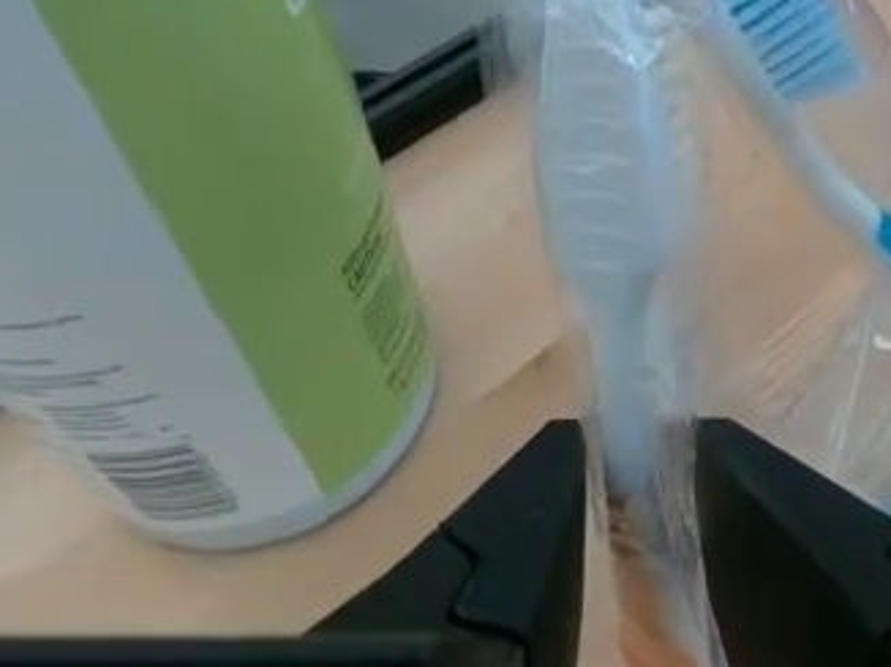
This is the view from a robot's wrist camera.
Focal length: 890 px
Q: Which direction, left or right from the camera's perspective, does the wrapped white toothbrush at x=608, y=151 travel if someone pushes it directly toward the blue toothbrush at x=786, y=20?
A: right
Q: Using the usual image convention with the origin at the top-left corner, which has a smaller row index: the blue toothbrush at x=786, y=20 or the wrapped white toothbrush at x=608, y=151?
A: the blue toothbrush
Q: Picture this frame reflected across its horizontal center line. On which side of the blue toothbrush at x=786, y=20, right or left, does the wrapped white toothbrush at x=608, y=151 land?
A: left
